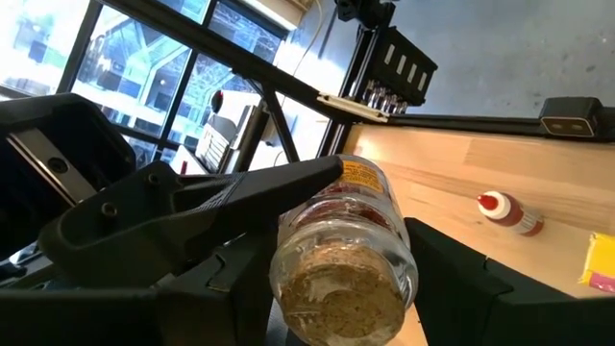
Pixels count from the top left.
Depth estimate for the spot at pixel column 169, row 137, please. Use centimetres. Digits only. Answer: 306.6
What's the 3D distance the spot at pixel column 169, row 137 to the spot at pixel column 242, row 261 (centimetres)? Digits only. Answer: 332.1
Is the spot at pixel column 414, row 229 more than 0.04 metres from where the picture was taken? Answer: Yes
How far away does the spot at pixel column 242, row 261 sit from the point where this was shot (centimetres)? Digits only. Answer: 7.1
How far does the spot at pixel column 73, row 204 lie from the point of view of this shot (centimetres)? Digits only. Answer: 12.7
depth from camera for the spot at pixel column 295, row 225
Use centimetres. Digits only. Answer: 9.1
